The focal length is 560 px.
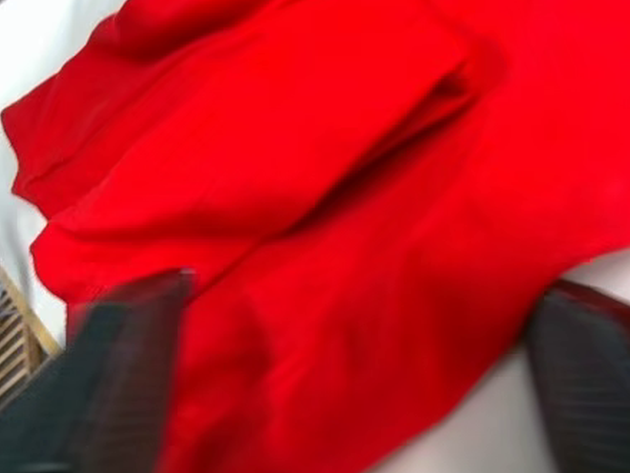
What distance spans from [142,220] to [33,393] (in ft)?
0.231

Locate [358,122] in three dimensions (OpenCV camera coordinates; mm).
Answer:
(8, -22, 108)

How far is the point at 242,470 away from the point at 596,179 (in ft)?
0.255

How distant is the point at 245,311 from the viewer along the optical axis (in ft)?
0.375

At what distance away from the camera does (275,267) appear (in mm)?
116

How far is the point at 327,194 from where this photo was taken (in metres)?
0.112

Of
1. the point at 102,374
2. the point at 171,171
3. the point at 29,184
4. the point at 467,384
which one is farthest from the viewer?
the point at 29,184

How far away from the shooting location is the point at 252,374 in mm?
108

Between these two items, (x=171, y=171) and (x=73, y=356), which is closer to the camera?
(x=73, y=356)

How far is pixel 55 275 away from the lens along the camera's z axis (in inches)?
5.81

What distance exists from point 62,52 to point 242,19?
167 millimetres

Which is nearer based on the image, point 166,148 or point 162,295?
point 162,295

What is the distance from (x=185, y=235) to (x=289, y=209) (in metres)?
0.030

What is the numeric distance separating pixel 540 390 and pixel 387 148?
1.98 inches

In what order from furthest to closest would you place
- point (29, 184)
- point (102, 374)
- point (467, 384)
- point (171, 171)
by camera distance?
point (29, 184), point (171, 171), point (467, 384), point (102, 374)

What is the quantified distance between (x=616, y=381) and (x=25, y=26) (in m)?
0.364

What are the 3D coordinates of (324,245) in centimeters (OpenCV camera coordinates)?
(0.2, 0.2, 11.1)

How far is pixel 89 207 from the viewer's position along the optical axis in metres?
0.139

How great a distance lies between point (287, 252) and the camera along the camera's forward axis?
116 mm

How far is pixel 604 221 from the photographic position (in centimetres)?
8.6

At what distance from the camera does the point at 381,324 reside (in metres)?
0.096

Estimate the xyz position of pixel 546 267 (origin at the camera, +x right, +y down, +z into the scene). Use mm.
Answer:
(36, 5, 87)

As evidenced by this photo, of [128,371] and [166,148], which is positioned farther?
[166,148]
